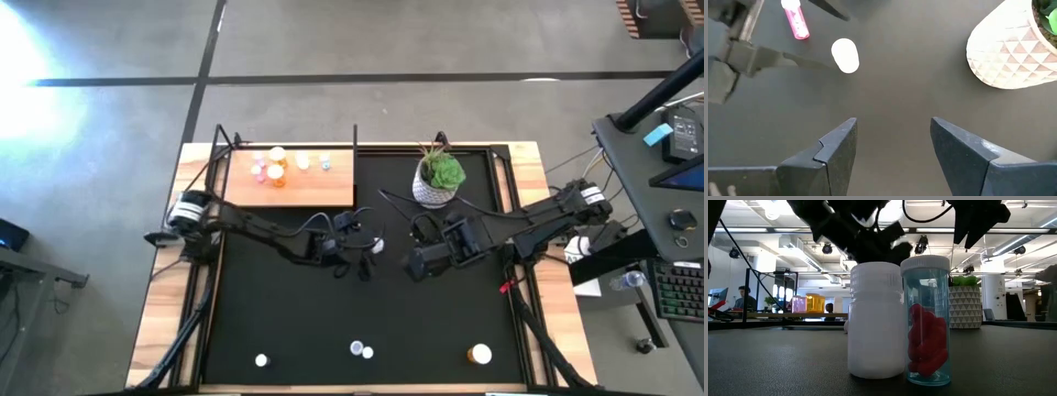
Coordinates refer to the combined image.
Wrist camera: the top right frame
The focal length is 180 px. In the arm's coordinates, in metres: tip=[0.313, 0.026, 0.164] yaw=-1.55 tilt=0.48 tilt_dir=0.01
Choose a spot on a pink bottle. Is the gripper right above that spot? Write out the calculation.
Pink bottle: at (795, 22)
Going straight down, the gripper lands at: (888, 122)
Gap right in the image ~ -0.147 m
Gap up in the image ~ 0.157 m
Image right, in the arm's axes = (cos(yaw), sin(yaw)) = (cos(-1.55), sin(-1.55)) = (0.021, -1.000)
Image up, in the arm's axes = (-sin(yaw), cos(yaw)) = (1.000, 0.021)
Move = gap right * image right + gap up * image up = -0.147 * (0.021, -1.000) + 0.157 * (1.000, 0.021) = (0.154, 0.150) m
Goal = tip + move = (0.313, 0.026) + (0.154, 0.150) = (0.467, 0.176) m
Length of the move = sqrt(0.154**2 + 0.150**2) = 0.215 m
Lined up (within 0.02 m)? 0.215 >= 0.02, so no
